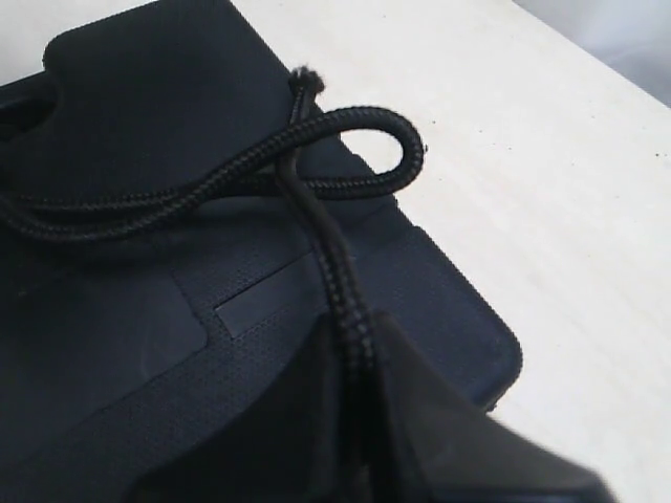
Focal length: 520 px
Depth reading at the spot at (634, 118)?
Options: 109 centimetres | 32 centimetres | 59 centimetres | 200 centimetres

32 centimetres

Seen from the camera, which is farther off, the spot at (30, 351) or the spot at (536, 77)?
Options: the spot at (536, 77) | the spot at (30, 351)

the spot at (536, 77)

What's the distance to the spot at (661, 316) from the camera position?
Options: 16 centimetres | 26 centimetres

26 centimetres

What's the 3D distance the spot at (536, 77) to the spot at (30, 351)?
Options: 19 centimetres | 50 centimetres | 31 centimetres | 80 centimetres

31 centimetres

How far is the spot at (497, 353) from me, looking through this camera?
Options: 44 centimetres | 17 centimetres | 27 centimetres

17 centimetres

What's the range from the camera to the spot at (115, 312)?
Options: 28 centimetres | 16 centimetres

16 centimetres

